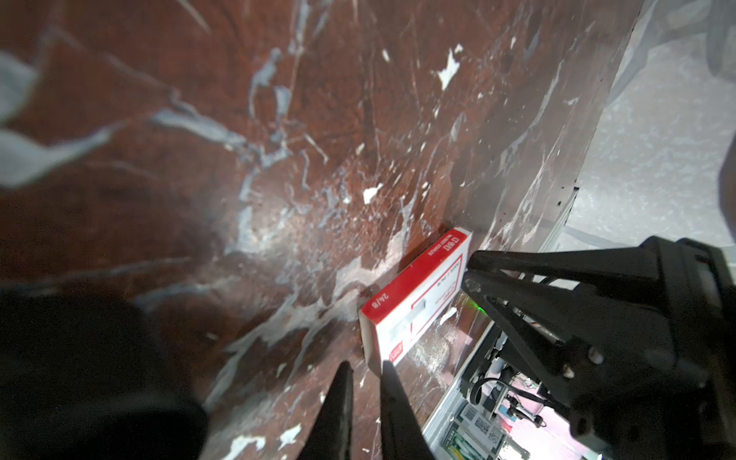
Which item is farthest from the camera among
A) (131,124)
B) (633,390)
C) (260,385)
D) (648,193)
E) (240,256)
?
(648,193)

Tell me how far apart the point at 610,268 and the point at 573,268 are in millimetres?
14

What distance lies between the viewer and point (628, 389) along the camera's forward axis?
0.106 m

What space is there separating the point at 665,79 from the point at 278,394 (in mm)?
568

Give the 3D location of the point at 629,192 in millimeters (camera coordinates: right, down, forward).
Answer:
(455, -60, 446)

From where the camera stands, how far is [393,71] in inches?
2.88

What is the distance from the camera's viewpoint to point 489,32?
10.0 centimetres

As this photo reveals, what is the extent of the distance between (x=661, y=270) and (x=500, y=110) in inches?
3.94

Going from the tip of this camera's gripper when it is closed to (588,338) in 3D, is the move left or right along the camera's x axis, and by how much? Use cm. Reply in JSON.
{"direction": "right", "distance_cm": 9.3}

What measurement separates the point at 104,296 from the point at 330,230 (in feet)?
0.162

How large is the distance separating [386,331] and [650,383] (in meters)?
0.101

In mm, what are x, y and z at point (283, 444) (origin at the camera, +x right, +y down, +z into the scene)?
(-33, 79, 102)

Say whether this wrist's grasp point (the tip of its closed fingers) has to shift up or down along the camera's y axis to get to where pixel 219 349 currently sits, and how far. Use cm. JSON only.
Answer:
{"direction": "up", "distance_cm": 2.2}

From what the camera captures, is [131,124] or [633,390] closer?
[131,124]

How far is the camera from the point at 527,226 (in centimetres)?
28.7

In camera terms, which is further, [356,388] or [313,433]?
[356,388]

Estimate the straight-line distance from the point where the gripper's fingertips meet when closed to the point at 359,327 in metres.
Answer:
0.020

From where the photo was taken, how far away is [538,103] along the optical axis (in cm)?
16.9

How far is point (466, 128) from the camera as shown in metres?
0.114

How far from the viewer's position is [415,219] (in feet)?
0.365

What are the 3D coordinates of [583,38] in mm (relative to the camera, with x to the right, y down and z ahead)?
(159, -131, 188)

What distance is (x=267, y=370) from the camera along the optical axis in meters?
0.081

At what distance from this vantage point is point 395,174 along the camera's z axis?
9.0 cm

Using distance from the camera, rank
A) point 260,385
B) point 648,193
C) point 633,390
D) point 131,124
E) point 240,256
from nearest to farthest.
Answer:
point 131,124 → point 240,256 → point 260,385 → point 633,390 → point 648,193

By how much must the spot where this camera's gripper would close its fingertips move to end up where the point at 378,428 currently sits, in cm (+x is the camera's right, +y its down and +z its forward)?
(0.9, 7.5, 8.1)

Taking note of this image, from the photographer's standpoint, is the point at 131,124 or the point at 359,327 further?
the point at 359,327

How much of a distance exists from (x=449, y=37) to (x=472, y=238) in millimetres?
117
